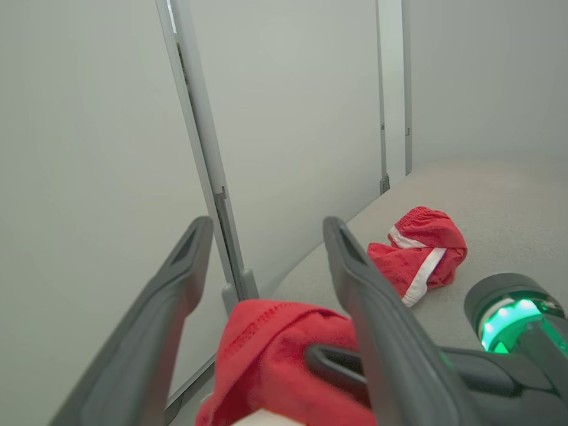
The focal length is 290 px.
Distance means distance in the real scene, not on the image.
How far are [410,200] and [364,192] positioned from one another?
599 mm

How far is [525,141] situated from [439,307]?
0.993 metres

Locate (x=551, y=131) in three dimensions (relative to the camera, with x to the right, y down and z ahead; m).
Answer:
(0.955, -0.292, 1.008)

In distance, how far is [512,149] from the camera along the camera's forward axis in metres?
1.087

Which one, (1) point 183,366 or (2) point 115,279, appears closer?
(2) point 115,279

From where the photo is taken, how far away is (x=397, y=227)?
51.0cm

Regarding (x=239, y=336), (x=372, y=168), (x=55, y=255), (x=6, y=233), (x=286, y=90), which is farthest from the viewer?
(x=372, y=168)

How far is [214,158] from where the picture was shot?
0.712 meters

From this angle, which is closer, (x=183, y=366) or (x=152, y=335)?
(x=152, y=335)

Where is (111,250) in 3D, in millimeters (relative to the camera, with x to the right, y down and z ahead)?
(-332, 72, 547)

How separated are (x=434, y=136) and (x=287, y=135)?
68.5 centimetres

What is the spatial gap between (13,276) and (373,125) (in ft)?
4.527

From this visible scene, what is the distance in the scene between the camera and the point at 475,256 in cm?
53.0

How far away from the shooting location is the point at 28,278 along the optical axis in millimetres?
449

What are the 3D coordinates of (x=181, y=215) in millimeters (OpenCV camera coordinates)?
(-233, 6, 658)

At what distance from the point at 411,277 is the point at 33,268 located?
60.0 cm

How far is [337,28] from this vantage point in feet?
3.382

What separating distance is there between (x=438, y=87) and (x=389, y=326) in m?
1.316

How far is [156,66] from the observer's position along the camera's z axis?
1.852 feet

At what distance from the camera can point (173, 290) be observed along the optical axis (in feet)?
0.248

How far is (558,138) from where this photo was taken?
1.007 metres

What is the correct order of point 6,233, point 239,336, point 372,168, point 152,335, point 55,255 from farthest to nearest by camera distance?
point 372,168, point 55,255, point 6,233, point 239,336, point 152,335

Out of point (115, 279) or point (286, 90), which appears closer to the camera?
point (115, 279)
